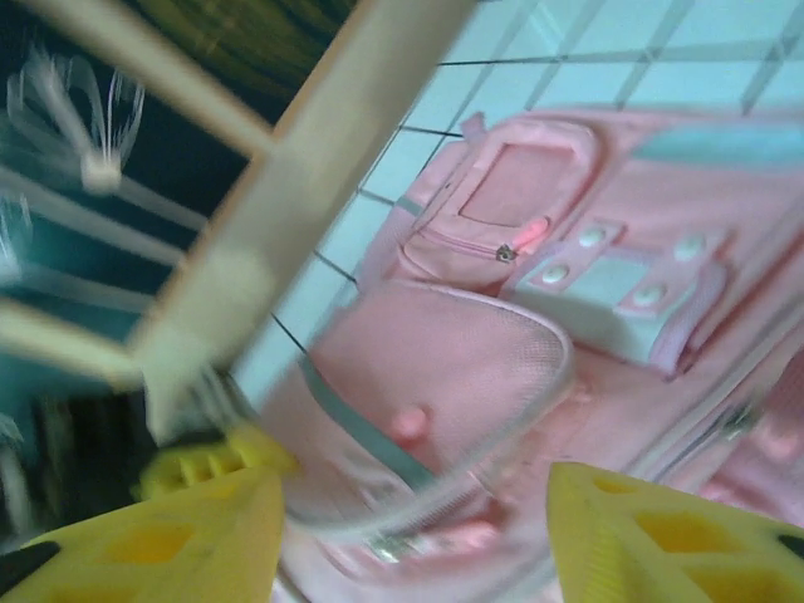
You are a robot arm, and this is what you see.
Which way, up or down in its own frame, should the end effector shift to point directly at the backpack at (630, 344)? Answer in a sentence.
In the tool frame, the vertical direction toward the backpack at (630, 344) is down.
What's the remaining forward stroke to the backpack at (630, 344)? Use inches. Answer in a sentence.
In the pointing direction, the distance still to close between the jaws and the backpack at (630, 344) is 4.9 in.
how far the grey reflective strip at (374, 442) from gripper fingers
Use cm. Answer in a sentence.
The Euclidean distance from the gripper fingertips to the grey reflective strip at (374, 442) is 11.8 cm.
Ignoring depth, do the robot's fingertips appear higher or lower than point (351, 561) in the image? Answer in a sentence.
In the image, the robot's fingertips appear higher than point (351, 561).
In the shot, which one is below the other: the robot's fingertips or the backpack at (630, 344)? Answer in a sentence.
In the shot, the robot's fingertips are below the backpack at (630, 344).
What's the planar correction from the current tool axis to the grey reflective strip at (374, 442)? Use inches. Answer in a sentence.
To center the grey reflective strip at (374, 442) on the tool axis, the gripper moves 0.5 in to the left and 2.8 in down.
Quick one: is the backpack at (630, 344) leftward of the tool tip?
no
